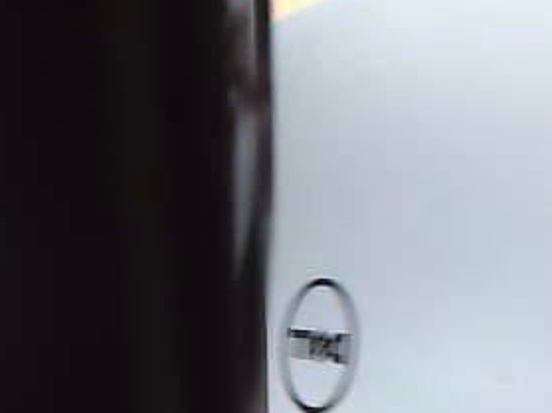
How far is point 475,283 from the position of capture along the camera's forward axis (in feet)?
0.705

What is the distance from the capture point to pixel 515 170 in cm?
20.8

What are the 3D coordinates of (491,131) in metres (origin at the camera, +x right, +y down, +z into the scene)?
(0.053, -0.018, 0.217)

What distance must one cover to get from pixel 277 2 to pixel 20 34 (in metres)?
0.337

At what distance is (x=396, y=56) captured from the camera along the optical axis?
25.6 cm

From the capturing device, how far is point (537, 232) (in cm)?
20.0

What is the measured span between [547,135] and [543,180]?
1.0 cm

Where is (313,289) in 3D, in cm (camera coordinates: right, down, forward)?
(1.2, 2.5, 27.7)

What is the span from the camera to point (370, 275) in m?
0.252

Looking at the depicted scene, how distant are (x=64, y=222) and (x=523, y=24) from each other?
182 mm

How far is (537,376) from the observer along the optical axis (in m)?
0.194

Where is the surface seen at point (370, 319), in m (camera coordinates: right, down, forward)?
(0.026, 0.031, 0.249)

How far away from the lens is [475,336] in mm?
212

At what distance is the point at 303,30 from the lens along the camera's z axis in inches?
12.04

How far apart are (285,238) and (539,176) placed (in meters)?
0.112

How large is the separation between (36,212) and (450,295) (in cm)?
18.1

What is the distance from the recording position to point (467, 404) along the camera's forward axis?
21.2 cm

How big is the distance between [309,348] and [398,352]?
0.044 metres
